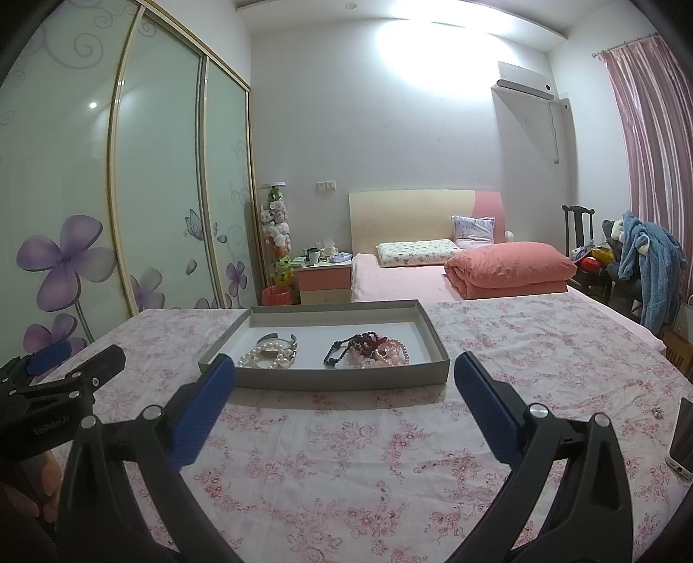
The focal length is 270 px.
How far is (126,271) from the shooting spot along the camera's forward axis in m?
0.825

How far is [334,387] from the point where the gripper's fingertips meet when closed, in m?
0.196

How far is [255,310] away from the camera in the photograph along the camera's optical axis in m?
0.505

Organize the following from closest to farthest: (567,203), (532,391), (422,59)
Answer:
(532,391), (422,59), (567,203)

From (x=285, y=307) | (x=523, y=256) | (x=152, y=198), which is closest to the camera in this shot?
(x=285, y=307)

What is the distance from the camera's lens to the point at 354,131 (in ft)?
7.070

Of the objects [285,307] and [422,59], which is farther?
[422,59]

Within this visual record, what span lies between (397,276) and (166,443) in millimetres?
1740

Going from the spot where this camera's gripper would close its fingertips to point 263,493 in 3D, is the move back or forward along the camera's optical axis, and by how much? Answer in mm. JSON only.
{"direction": "forward", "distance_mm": 37}

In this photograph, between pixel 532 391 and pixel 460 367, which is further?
pixel 532 391

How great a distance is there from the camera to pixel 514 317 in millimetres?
435

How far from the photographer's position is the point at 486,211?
2201 mm

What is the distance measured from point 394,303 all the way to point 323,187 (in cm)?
205.3

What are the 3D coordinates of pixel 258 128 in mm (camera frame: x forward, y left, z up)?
(2156, 839, 1484)

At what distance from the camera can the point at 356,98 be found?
2.055m

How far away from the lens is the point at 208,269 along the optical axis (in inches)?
63.34

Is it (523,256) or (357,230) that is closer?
(523,256)

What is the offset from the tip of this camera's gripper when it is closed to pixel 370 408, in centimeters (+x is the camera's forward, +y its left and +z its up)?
(14.4, -2.7, -10.4)

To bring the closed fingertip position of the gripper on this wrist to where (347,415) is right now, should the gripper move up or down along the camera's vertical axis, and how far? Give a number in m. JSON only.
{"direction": "down", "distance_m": 0.108}

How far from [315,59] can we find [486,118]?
1.803 m

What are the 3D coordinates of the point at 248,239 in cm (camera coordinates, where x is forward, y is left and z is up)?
(222.7, 85.4, 38.3)

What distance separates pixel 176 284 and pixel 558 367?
1.575 metres

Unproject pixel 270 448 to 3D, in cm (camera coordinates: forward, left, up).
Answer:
(22.0, 7.5, -16.4)

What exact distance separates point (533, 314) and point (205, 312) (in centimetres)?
73.6

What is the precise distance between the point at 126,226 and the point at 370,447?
1250mm

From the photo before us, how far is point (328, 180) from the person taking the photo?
228.8 centimetres

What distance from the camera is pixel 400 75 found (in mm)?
1954
